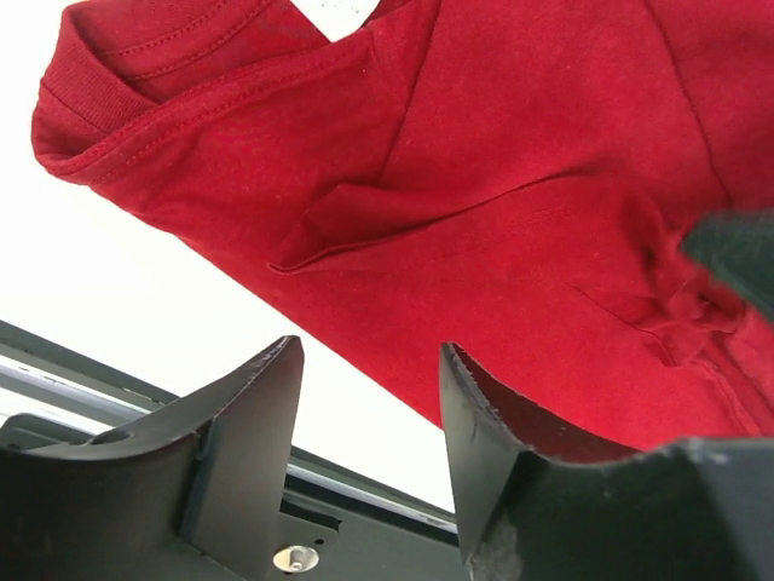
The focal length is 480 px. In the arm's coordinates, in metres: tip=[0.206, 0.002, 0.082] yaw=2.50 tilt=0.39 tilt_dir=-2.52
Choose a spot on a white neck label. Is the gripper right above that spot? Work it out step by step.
White neck label: at (336, 18)
Where the gripper would land: (356, 263)
Offset right in the image ≈ -0.003 m
Offset up in the image ≈ 0.091 m
Image right, in the arm's axes = (cos(yaw), sin(yaw)) = (cos(2.50), sin(2.50)) = (-0.801, 0.598)
Image up, in the arm's axes = (-sin(yaw), cos(yaw)) = (-0.598, -0.801)
Move = offset right × image right + offset up × image up = -0.003 × (-0.801, 0.598) + 0.091 × (-0.598, -0.801) = (-0.052, -0.075) m
New position = tip + move = (0.206, 0.002) + (-0.052, -0.075) = (0.154, -0.073) m
Length of the move = √((-0.052)² + (-0.075)²) = 0.091 m
Lined up (within 0.02 m)? 0.091 ≥ 0.02, so no
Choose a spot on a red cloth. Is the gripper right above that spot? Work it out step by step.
Red cloth: at (485, 176)
Where the gripper would land: (356, 263)
Offset right in the image ≈ 0.053 m
Offset up in the image ≈ 0.036 m
Image right, in the arm's axes = (cos(yaw), sin(yaw)) = (cos(2.50), sin(2.50)) = (-0.801, 0.598)
Image up, in the arm's axes = (-sin(yaw), cos(yaw)) = (-0.598, -0.801)
Move = offset right × image right + offset up × image up = 0.053 × (-0.801, 0.598) + 0.036 × (-0.598, -0.801) = (-0.064, 0.003) m
New position = tip + move = (0.206, 0.002) + (-0.064, 0.003) = (0.142, 0.005) m
Length of the move = √((-0.064)² + 0.003²) = 0.064 m
Lined up (within 0.02 m)? 0.064 ≥ 0.02, so no
